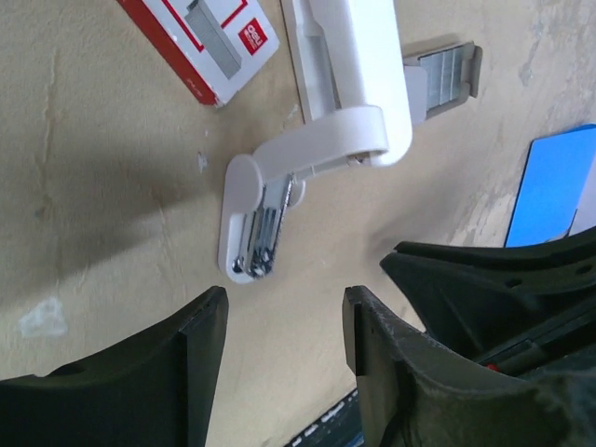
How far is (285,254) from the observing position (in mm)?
228

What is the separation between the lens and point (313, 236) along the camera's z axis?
23.9 cm

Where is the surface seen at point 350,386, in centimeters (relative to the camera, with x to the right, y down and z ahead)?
(4.5, 13.9, 33.8)

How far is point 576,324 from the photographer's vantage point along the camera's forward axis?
18.0cm

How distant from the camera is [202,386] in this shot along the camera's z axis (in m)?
0.112

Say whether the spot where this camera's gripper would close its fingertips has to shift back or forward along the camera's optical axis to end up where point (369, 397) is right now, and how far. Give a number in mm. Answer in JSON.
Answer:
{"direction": "back", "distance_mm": 42}

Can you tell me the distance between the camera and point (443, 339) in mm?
241

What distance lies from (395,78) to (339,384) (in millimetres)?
245

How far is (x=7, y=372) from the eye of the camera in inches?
5.85

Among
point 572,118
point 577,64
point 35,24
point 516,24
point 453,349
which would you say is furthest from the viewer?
point 572,118

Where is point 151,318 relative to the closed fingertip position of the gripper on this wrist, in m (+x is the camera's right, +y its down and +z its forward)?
(-0.063, 0.016, 0.034)

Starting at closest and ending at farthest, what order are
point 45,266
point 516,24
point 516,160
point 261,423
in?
point 45,266
point 261,423
point 516,24
point 516,160

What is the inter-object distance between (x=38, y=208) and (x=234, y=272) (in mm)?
86

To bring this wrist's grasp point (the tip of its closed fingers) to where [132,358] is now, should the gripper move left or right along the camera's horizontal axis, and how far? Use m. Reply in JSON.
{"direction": "left", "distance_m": 0.031}

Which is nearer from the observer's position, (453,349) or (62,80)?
(62,80)

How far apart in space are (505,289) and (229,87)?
0.541 feet

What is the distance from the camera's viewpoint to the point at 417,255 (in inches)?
10.21

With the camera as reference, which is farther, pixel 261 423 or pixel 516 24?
pixel 516 24

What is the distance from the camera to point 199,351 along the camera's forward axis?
0.355ft

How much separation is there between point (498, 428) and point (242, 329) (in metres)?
0.193

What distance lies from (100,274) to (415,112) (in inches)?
7.14

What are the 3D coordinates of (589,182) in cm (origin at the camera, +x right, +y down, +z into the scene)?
(49.2, -6.8, 65.2)

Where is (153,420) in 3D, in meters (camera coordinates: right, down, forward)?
(-0.028, 0.038, 0.077)

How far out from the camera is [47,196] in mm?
139

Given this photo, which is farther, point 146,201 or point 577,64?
point 577,64

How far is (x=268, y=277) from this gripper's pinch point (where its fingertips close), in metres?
0.078
